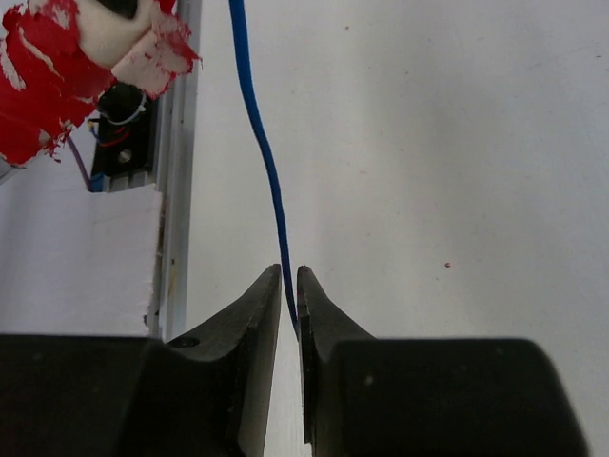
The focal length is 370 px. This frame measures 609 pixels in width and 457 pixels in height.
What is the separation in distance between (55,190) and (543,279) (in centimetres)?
59.8

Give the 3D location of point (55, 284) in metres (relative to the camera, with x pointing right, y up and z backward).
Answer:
(-0.313, -0.063, -0.464)

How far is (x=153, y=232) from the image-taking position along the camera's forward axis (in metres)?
0.440

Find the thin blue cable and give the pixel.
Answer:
[262,144]

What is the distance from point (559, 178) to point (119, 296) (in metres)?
0.462

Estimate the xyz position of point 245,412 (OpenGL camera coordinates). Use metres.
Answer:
(-0.010, -0.031, -0.064)

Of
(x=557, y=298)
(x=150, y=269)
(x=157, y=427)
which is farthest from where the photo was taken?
(x=150, y=269)

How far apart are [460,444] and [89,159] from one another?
59.6cm

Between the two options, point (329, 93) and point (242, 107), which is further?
point (242, 107)

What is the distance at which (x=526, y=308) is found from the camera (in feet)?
0.975

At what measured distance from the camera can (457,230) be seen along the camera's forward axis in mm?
334

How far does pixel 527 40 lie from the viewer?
14.66 inches

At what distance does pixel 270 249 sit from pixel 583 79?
338mm

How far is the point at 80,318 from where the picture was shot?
433mm

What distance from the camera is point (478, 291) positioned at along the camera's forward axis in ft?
1.025

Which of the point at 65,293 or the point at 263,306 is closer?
the point at 263,306

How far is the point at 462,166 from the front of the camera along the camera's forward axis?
351 mm

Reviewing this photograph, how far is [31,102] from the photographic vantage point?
0.119 meters
